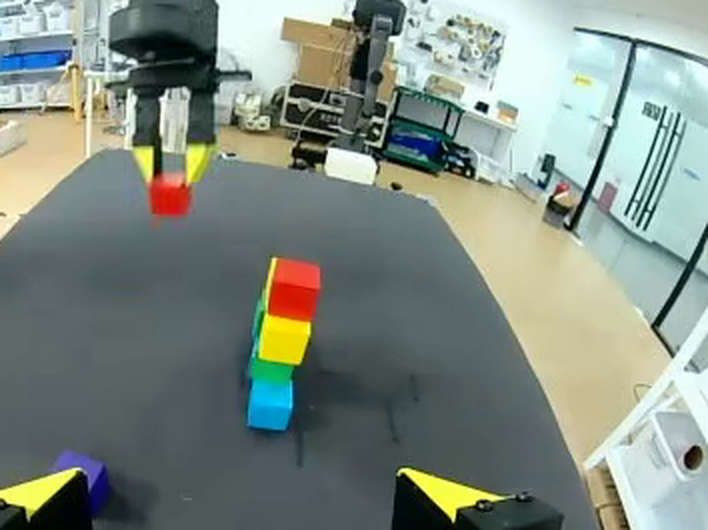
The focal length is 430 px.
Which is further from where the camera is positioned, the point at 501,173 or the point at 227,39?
the point at 501,173

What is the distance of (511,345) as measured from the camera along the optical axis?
0.514m

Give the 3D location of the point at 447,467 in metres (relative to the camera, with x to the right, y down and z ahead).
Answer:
(0.086, 0.164, 0.323)

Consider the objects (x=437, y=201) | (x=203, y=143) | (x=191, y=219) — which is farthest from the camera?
(x=437, y=201)

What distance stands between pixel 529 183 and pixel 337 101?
257.6cm

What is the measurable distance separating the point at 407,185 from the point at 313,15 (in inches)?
78.88

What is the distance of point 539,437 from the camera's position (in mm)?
388

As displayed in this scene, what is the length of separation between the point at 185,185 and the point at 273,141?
3.589 meters

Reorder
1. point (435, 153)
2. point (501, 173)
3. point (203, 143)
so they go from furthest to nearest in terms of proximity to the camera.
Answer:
point (501, 173), point (435, 153), point (203, 143)

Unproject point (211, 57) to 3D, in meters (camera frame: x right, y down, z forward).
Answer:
(-0.110, -0.182, 0.316)

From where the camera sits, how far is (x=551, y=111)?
4.655 metres

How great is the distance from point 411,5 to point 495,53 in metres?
1.086

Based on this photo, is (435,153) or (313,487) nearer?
(313,487)

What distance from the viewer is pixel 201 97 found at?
32.6 centimetres

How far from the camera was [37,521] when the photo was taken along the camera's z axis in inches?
2.09

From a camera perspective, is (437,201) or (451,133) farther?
(451,133)

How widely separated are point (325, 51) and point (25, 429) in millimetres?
3987

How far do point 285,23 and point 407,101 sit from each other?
1.456 m

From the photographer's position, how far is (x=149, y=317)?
14.38 inches

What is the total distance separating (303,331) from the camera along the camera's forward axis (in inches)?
11.06

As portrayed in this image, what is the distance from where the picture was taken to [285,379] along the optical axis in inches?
12.13

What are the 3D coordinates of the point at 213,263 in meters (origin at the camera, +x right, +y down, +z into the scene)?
(-0.163, -0.004, 0.474)

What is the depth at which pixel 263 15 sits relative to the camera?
366.0 centimetres
